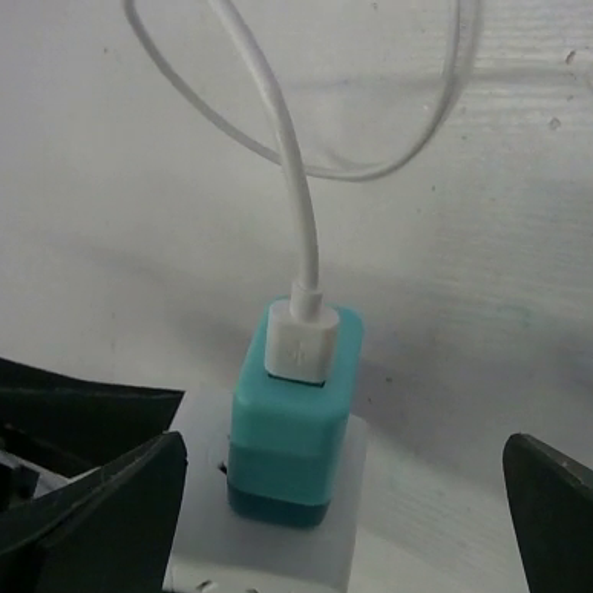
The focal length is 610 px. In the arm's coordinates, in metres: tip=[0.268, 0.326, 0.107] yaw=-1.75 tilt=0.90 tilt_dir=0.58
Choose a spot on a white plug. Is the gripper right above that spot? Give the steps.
White plug: pixel (270, 583)
Going straight down, the gripper lands at: (343, 449)
Gap right in the picture ≈ -0.008 m
Gap up in the picture ≈ -0.032 m
Picture right, in the arm's axes = (cos(yaw), sin(yaw)) = (cos(-1.75), sin(-1.75)) = (-0.178, -0.984)
Picture up, in the arm's axes = (-sin(yaw), cos(yaw)) = (0.984, -0.178)
Move = gap right · picture right + gap up · picture up = -0.008 · (-0.178, -0.984) + (-0.032) · (0.984, -0.178) = (-0.030, 0.014) m
Goal = tip + move = (0.268, 0.326) + (-0.030, 0.014) = (0.238, 0.340) m
Length of the move = √((-0.030)² + 0.014²) = 0.033 m
Lined up (within 0.02 m)? 0.033 ≥ 0.02, so no
